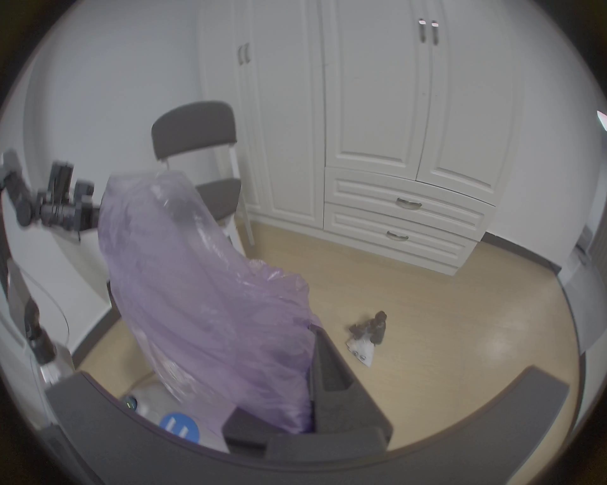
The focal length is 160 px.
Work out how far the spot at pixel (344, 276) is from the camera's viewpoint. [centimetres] It's about 77.8 cm away.
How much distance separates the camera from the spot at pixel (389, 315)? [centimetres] It's about 60.1 cm away.
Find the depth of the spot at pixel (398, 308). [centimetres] Looks like 62.1 cm.
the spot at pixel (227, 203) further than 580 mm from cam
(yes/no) No
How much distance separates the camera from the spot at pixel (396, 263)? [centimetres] The camera is 82.4 cm from the spot at pixel (396, 263).
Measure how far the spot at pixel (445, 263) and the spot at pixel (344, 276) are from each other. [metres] I'd say 0.546 m.
